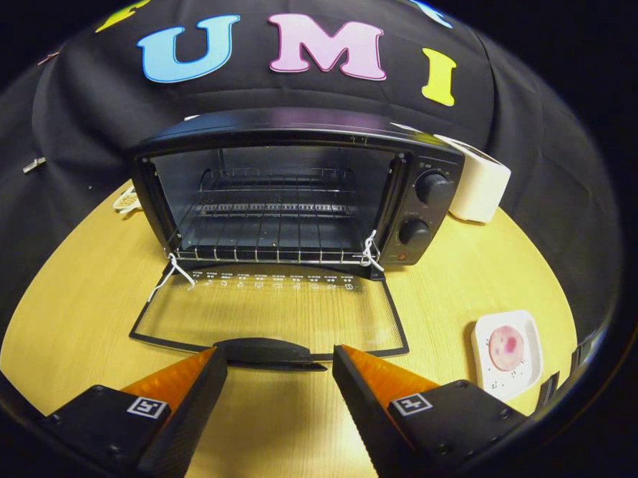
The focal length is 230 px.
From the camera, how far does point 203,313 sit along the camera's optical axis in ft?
0.745

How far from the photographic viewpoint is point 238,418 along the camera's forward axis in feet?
0.459

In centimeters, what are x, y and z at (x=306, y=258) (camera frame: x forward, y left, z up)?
(24.5, 1.3, -2.4)

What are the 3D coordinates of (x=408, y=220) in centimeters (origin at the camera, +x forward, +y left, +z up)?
(23.9, -9.6, 2.3)

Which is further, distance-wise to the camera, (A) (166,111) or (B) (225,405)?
(A) (166,111)

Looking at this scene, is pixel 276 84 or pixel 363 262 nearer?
pixel 363 262

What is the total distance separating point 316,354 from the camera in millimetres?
203

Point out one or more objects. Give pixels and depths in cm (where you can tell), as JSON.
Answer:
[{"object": "black toaster oven", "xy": [295, 192]}, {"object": "pale wooden counter", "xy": [54, 304]}, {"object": "food", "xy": [506, 348]}, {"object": "small white square plate", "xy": [523, 372]}, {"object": "black cloth wall", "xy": [33, 147]}, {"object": "toaster oven door", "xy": [273, 310], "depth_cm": 24.3}]

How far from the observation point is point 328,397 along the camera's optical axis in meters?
0.170

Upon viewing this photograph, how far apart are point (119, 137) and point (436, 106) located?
1.104 m

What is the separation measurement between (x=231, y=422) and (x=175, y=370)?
0.385 ft

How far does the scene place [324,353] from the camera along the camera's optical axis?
0.205 m

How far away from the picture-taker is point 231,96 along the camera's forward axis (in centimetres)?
53.6

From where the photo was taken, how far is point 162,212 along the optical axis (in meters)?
0.208

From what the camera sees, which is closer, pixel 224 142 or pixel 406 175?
pixel 224 142

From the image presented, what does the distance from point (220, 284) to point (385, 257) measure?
8.05 inches

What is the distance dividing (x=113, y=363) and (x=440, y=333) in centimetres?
38.7

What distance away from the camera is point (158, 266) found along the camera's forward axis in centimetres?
27.0
